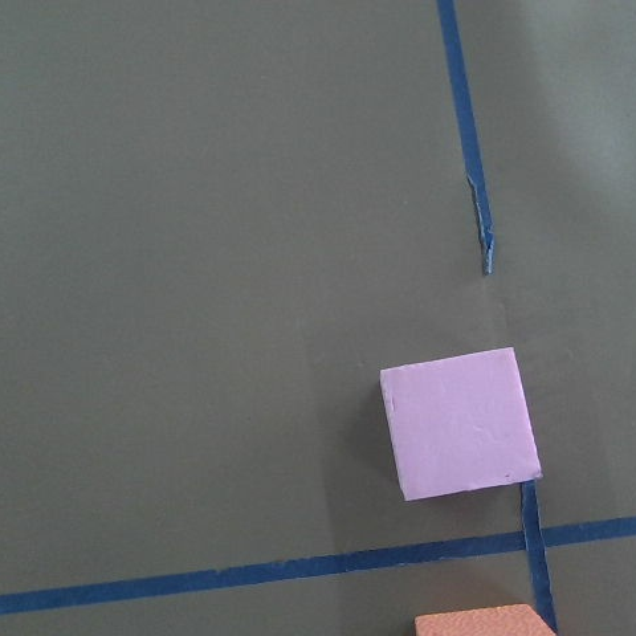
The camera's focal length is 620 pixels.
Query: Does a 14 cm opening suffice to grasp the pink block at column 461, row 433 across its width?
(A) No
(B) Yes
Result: B
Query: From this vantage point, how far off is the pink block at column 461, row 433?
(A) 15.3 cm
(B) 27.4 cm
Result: B
